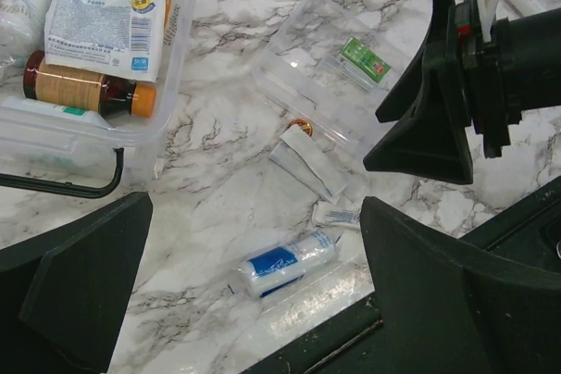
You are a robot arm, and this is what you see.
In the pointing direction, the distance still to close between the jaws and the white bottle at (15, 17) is 18.0 centimetres.
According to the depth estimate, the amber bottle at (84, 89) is 29.2 centimetres from the camera.
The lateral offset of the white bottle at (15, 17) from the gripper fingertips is 18.8 centimetres to the left.
